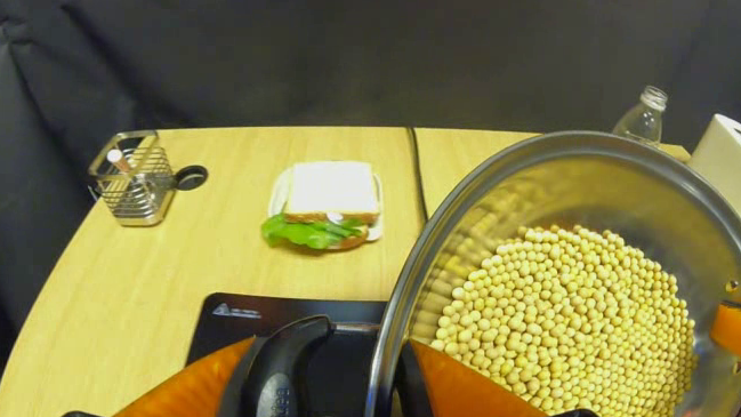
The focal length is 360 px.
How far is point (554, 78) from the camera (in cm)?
52.2
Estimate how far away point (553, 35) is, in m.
0.470
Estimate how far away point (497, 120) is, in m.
0.597
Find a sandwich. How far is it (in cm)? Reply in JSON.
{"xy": [328, 215], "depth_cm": 37.9}
